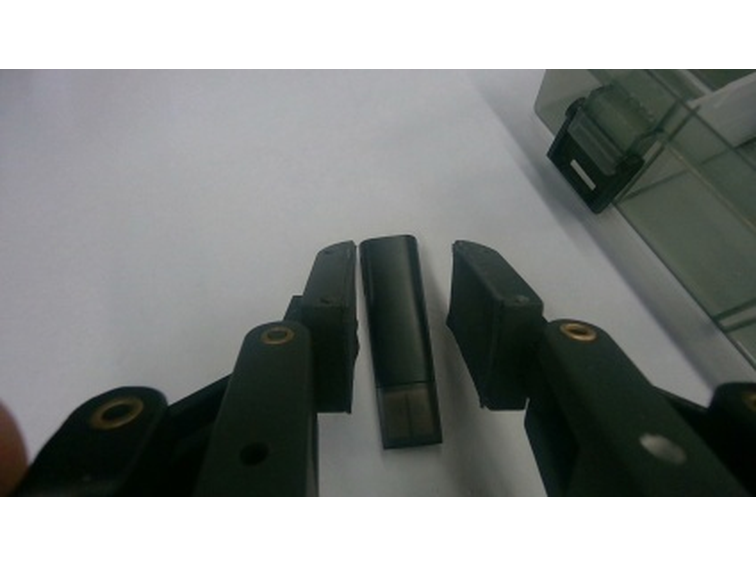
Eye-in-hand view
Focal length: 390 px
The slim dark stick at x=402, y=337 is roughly 1.5 cm across.
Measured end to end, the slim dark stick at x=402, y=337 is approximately 5.7 cm.
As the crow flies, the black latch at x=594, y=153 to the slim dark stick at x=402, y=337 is 7.9 cm.
